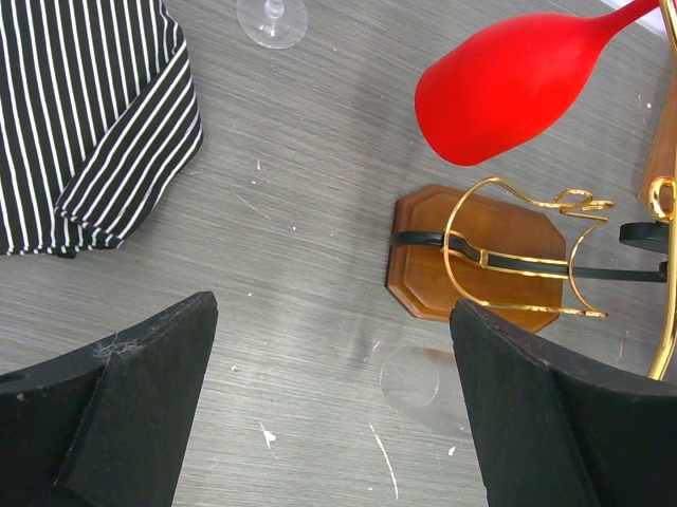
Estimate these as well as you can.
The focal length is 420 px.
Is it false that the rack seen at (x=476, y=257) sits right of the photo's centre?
no
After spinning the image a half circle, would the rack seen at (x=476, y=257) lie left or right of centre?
left
